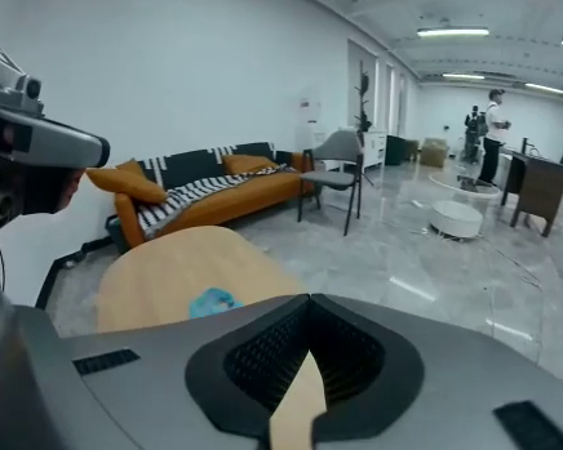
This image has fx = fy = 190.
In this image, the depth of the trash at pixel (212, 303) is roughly 0.46 m.
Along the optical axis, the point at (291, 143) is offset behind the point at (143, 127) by 1.02 m.
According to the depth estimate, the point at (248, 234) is 1.66 m from the camera.
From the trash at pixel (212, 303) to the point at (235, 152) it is 1.83 m.
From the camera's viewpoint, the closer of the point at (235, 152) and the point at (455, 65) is the point at (235, 152).
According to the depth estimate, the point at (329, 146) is 1.65 m from the camera.
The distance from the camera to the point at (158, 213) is 1.23 m.
